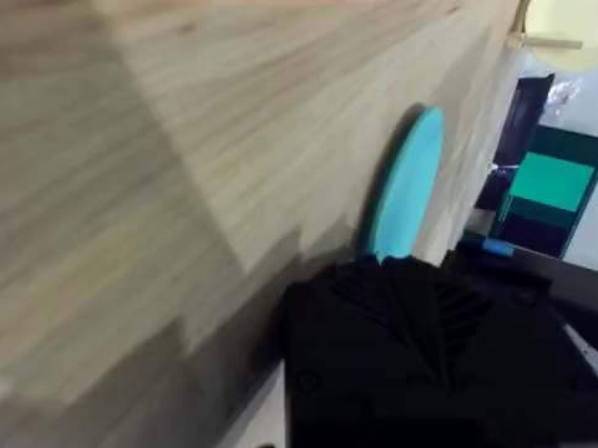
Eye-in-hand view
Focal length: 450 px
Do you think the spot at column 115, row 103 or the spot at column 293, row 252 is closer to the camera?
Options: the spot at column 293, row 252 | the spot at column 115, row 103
the spot at column 115, row 103
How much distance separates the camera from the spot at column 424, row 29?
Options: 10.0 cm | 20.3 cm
20.3 cm
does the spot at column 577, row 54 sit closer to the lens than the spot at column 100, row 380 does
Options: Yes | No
No
